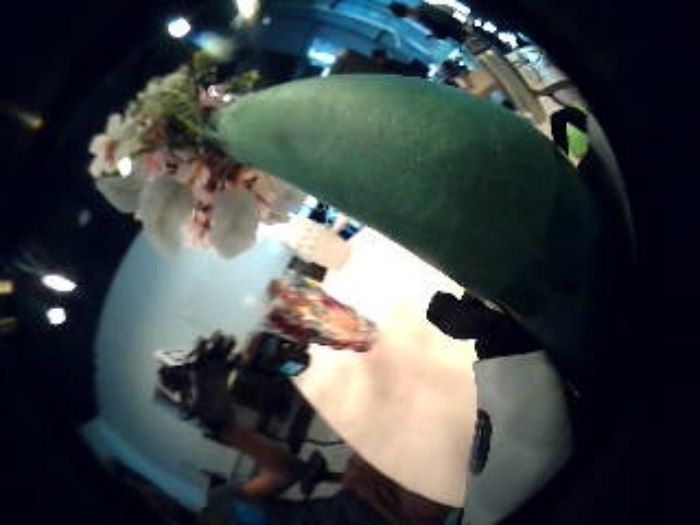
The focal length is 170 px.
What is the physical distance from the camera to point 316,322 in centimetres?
29.4

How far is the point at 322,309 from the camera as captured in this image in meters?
0.308

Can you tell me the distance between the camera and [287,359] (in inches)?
22.96
